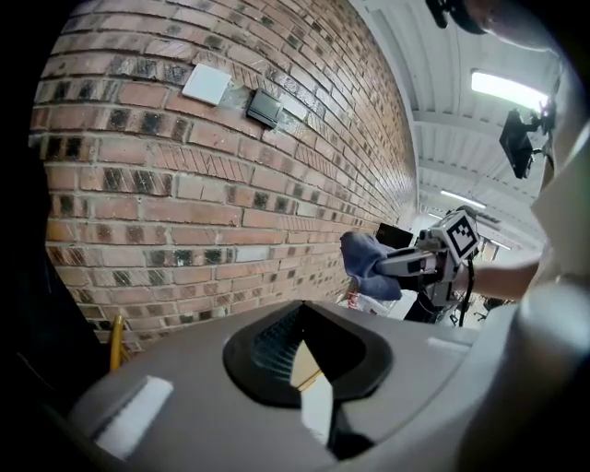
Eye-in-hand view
**Please identify which of the cloth at (x=369, y=265) and the spot at (x=222, y=301) is nearest the camera.**
cloth at (x=369, y=265)

**Nearer to camera: the spot at (x=191, y=239), or the spot at (x=341, y=288)?**
spot at (x=191, y=239)

**What's the distance to the spot at (x=394, y=167) from the camera position (centimetres)? Digits only.**
109.0

